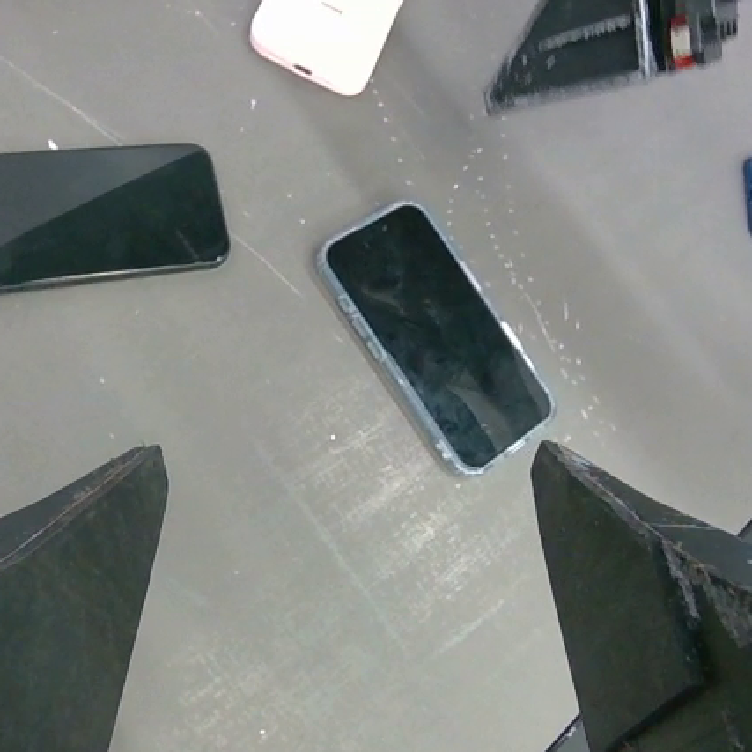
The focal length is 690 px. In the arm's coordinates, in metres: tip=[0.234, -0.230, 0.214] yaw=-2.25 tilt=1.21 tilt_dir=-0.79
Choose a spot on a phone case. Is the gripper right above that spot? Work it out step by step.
Phone case: pixel (412, 404)
Going straight down, the gripper lands at: (239, 540)
Offset right in the picture ≈ 0.088 m
Offset up in the picture ≈ 0.074 m
Picture right, in the arm's axes = (cos(yaw), sin(yaw)) = (cos(-2.25), sin(-2.25)) = (-0.628, -0.778)
Picture up, in the arm's axes = (-sin(yaw), cos(yaw)) = (0.778, -0.628)
Move = offset right × picture right + offset up × picture up = 0.088 × (-0.628, -0.778) + 0.074 × (0.778, -0.628) = (0.002, -0.115) m
Goal = tip + move = (0.234, -0.230) + (0.002, -0.115) = (0.236, -0.345) m
Length of the move = √(0.002² + (-0.115)²) = 0.115 m
Lined up (within 0.02 m)? 0.115 ≥ 0.02, so no
